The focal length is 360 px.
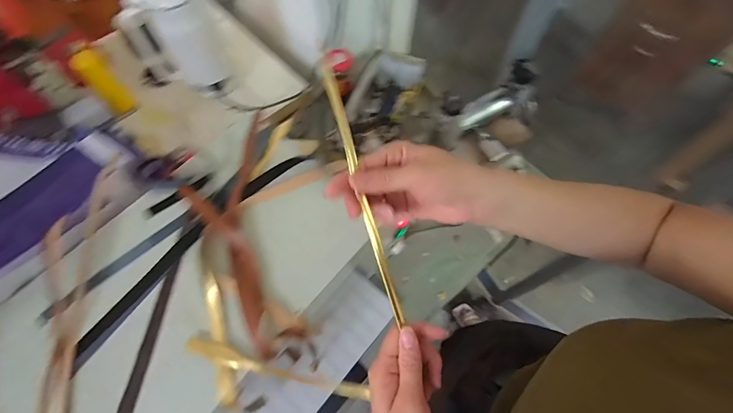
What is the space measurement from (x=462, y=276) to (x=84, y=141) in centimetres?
76.8

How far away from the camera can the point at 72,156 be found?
2.221 feet

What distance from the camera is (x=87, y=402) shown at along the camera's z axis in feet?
1.35

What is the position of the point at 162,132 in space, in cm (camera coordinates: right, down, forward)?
(-48.3, -17.6, 84.3)

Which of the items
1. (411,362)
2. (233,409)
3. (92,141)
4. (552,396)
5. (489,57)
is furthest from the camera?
(489,57)

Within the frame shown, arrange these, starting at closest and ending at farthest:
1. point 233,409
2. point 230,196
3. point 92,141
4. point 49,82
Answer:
point 233,409
point 230,196
point 92,141
point 49,82

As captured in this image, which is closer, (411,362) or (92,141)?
(411,362)

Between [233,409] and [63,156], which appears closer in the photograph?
[233,409]

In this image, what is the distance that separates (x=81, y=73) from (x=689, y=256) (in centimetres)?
103.7

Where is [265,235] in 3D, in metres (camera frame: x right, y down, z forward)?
(-0.137, 0.040, 0.484)

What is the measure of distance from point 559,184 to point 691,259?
116 millimetres

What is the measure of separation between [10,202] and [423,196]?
63.1 centimetres

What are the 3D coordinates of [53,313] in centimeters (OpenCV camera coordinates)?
(-38.1, 13.0, 43.3)

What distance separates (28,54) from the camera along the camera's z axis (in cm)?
70.8

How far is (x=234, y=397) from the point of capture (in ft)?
1.37

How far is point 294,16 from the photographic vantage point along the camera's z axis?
0.89 m

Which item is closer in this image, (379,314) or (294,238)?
(294,238)

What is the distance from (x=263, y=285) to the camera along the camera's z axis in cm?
45.9

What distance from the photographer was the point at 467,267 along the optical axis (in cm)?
77.5

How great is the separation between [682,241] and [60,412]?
0.66 metres

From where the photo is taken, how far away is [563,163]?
176.7 centimetres

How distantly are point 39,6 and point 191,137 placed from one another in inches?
52.65

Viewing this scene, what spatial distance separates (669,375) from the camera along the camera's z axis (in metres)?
0.21
